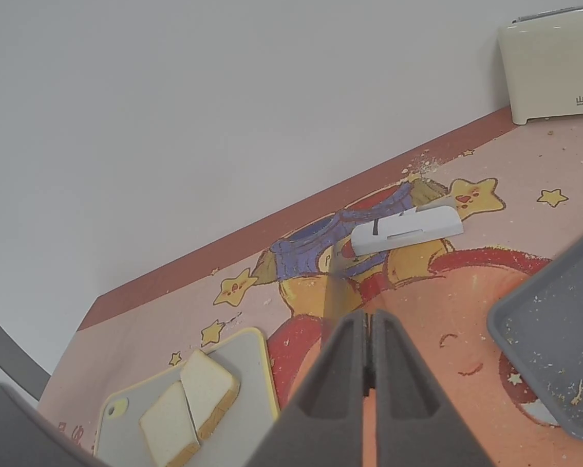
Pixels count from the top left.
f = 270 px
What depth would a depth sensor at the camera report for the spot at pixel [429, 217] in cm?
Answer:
approx. 23.7 centimetres
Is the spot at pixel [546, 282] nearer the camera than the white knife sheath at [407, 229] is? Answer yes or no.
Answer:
yes
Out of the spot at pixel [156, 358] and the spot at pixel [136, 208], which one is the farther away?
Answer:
the spot at pixel [136, 208]
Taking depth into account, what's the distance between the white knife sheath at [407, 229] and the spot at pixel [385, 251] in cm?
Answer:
approx. 3.3 centimetres
